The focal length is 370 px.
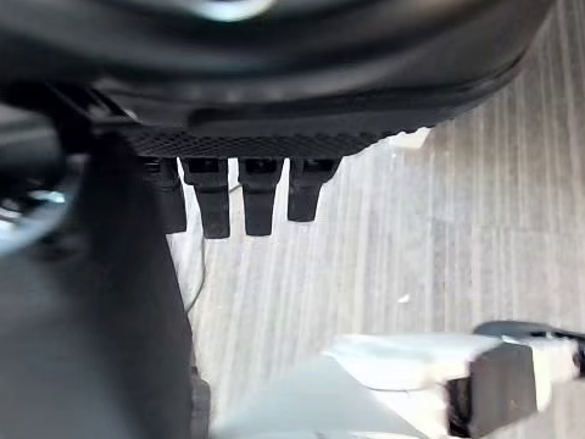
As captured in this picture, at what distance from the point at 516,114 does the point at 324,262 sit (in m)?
0.409

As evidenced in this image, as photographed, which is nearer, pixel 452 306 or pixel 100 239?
pixel 100 239

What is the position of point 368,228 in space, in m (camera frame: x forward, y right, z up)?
(0.648, 0.130, -0.016)

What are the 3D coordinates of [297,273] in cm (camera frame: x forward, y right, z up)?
(65.2, 0.8, -9.6)

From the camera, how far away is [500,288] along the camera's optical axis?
0.600 m

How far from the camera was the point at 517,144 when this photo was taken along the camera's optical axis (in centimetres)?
64.0

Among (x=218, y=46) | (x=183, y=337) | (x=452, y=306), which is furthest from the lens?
(x=452, y=306)

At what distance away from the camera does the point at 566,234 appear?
0.602m

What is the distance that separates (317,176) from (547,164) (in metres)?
0.631

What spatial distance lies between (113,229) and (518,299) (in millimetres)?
662

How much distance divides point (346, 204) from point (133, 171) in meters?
0.615

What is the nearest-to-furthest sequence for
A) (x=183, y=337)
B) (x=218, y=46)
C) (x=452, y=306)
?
(x=218, y=46), (x=183, y=337), (x=452, y=306)

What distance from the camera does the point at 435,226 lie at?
2.074 ft

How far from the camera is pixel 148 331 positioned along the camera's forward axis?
2.54 inches

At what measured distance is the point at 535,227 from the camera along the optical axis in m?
0.610

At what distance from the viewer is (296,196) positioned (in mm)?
159

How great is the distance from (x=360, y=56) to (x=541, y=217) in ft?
2.219

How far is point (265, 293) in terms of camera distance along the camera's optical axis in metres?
0.654

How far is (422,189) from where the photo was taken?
64.8 centimetres

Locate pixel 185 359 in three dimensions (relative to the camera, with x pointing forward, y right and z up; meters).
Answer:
(0.078, -0.023, -0.030)

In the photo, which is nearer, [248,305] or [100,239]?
[100,239]

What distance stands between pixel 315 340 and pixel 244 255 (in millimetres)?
192
